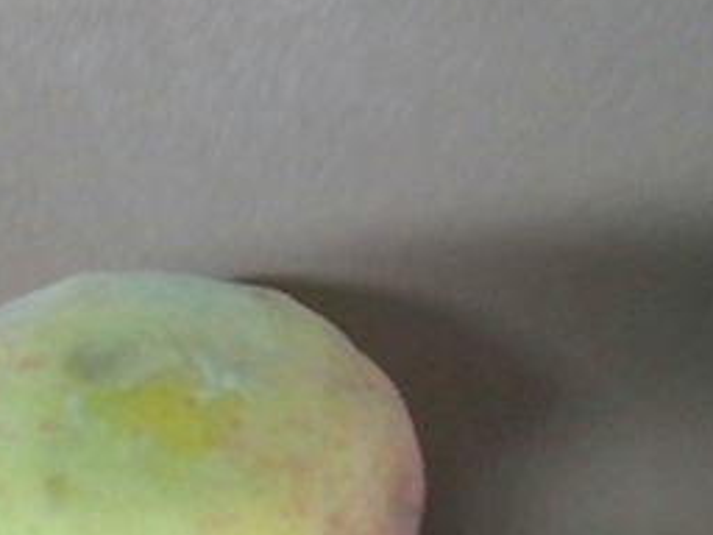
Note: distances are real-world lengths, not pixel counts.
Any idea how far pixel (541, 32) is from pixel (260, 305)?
6.0 cm
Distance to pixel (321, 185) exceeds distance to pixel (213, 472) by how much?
5.6 cm
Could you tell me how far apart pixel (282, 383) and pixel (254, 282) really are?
4.9 cm
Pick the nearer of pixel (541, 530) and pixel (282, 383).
Pixel (282, 383)
